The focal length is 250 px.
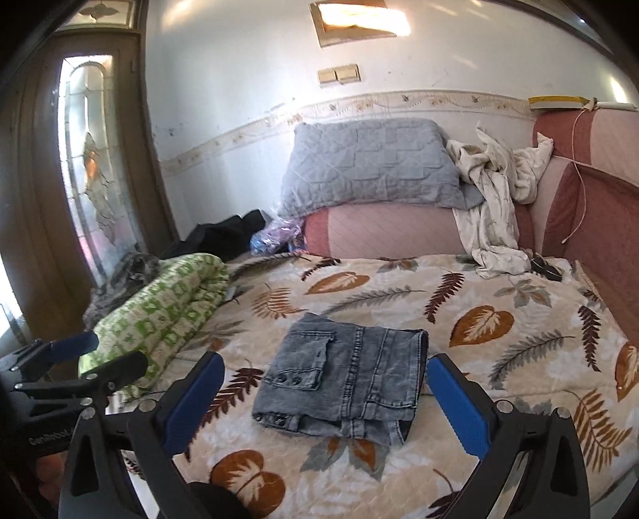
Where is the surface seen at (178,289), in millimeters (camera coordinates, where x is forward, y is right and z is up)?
(521, -352, -19)

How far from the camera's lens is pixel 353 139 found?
741mm

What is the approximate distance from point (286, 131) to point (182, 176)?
68.0 centimetres

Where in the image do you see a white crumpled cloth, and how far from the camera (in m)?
(495, 200), 0.566 m

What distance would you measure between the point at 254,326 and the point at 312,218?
1.453 feet

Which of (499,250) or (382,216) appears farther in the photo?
(382,216)

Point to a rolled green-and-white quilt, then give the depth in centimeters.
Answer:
(160, 315), 45.0 centimeters

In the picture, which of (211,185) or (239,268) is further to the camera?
(211,185)

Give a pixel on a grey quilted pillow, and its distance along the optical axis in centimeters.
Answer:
(368, 164), 69.0 centimeters

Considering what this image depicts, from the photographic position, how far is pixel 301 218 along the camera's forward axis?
85.5 centimetres

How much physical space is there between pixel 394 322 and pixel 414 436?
25.7 cm

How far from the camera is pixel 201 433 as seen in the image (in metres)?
0.30

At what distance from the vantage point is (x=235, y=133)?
0.96 m

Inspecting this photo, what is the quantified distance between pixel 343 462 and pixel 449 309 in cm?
38.5

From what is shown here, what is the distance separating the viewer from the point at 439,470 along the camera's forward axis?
20.7 centimetres

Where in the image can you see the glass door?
(92, 168)

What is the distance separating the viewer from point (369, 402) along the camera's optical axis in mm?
287

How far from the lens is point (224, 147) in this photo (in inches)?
39.62

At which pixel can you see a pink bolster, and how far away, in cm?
(383, 232), 73.6 cm

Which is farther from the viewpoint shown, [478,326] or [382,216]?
[382,216]

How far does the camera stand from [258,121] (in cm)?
91.1

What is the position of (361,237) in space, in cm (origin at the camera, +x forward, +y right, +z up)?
(76.1, 11.9, 13.9)

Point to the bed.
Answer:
(519,319)
